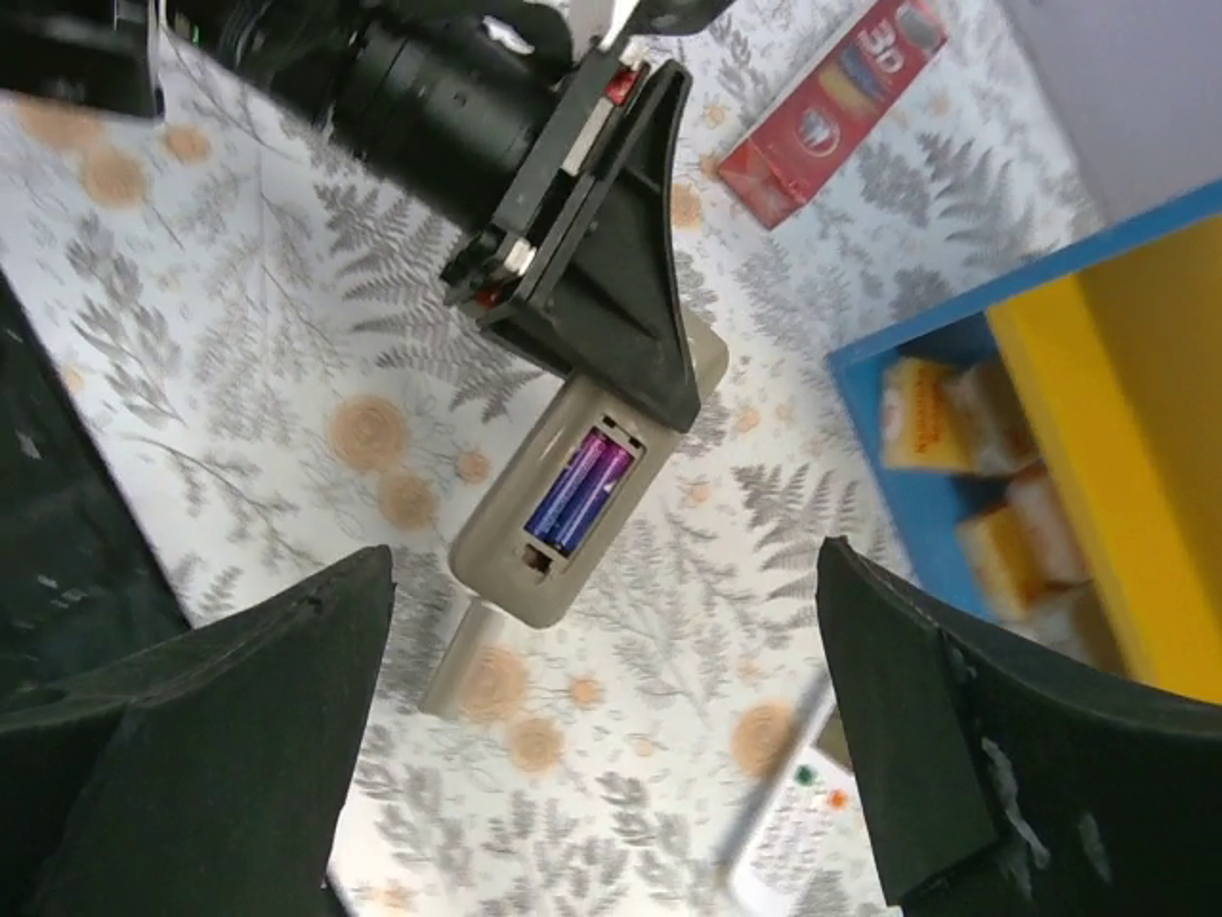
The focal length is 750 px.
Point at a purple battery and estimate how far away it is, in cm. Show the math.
Location: (583, 459)
Opposite edges: (533, 534), (603, 433)
Span in pixels = sqrt((603 - 533)^2 + (534 - 433)^2) = 123 px
Physical span: about 4.3 cm
Depth = focal length * physical span / span in pixels = 750 * 4.3 / 123 = 26.2 cm
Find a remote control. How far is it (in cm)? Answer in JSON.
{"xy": [774, 868], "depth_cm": 41.5}
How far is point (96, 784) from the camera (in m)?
0.063
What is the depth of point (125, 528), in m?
0.354
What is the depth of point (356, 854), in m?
0.367
